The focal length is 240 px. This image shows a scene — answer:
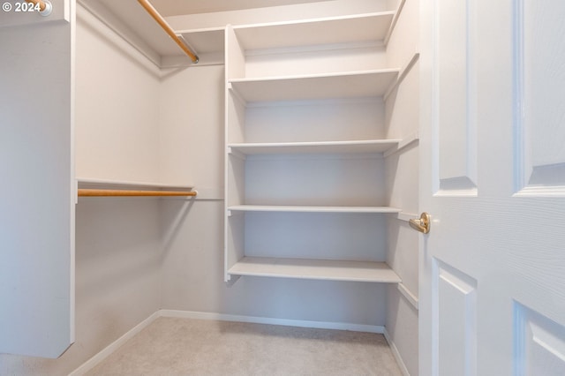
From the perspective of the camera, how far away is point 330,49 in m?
1.82

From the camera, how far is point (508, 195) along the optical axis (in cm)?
46

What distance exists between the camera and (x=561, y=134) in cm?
36

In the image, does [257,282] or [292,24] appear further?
[257,282]

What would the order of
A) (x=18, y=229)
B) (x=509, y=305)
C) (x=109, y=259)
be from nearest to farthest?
1. (x=509, y=305)
2. (x=18, y=229)
3. (x=109, y=259)

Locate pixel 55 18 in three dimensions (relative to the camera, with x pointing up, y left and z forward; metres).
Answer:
(0.68, 0.92, 0.97)

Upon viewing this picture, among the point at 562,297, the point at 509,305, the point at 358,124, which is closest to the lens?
the point at 562,297

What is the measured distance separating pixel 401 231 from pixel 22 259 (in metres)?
1.78

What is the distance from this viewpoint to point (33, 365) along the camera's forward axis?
120cm

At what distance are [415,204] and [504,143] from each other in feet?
2.44

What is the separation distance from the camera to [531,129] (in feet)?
1.36

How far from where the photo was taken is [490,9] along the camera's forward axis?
51 cm

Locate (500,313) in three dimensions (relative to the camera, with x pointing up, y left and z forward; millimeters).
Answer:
(-248, -429, 475)

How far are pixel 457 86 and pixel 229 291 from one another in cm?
190

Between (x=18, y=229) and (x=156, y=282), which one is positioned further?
(x=156, y=282)

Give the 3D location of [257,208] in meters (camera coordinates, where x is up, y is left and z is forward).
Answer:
(-0.13, 0.16, 1.55)

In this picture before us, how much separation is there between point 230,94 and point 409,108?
3.59ft

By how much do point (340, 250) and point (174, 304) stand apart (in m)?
1.41

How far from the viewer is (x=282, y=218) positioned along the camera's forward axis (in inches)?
73.9

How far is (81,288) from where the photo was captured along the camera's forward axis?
1344 millimetres

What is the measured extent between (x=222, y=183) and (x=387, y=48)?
1578 millimetres

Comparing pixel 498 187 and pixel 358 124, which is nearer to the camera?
pixel 498 187

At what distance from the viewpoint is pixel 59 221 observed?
96cm
